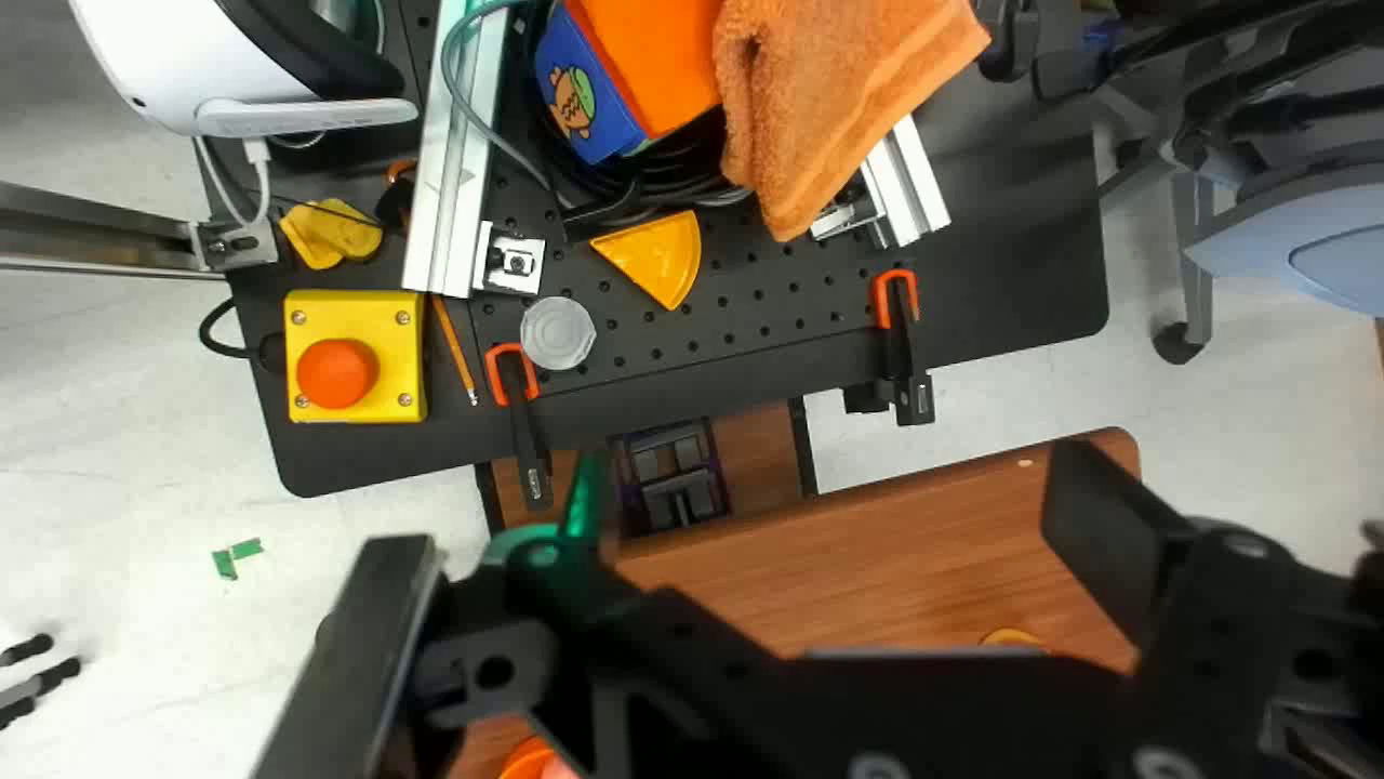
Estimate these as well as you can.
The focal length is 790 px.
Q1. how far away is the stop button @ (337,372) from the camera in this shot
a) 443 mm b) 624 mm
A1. a)

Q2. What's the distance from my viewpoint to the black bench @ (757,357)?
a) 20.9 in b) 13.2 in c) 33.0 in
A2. a)

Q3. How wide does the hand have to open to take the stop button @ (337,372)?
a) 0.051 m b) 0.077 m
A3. b)

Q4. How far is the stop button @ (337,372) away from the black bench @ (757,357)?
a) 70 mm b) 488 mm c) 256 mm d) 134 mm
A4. c)

